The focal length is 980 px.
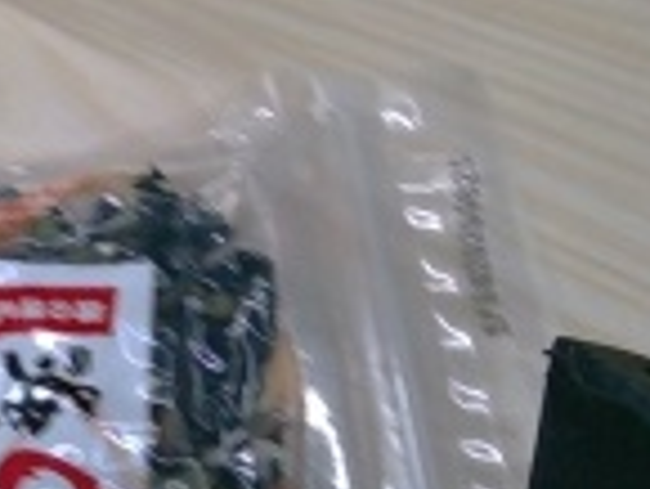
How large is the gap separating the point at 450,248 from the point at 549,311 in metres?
0.022

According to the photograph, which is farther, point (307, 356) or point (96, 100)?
point (96, 100)

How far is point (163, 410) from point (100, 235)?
0.144 ft

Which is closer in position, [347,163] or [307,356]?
[307,356]

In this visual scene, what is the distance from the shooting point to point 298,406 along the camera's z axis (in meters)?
0.179

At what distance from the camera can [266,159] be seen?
0.716 feet

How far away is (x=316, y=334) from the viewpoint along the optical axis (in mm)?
194

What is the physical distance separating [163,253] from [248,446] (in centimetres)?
4.5

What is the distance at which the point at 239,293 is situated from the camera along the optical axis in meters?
0.190

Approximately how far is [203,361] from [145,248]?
0.029 m

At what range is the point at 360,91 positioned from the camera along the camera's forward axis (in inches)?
9.08

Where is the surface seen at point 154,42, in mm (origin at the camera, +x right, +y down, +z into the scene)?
(-42, -50, 242)

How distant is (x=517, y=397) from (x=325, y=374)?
0.035 m

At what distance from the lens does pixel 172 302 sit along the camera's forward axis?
18.6cm

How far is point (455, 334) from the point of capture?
0.197 meters

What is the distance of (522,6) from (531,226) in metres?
0.063

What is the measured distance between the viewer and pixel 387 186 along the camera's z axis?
216 mm

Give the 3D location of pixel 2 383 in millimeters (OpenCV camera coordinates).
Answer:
(-59, 25, 170)

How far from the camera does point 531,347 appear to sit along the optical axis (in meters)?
0.196

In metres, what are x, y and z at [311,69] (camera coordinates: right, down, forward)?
(-0.004, -0.040, 0.235)
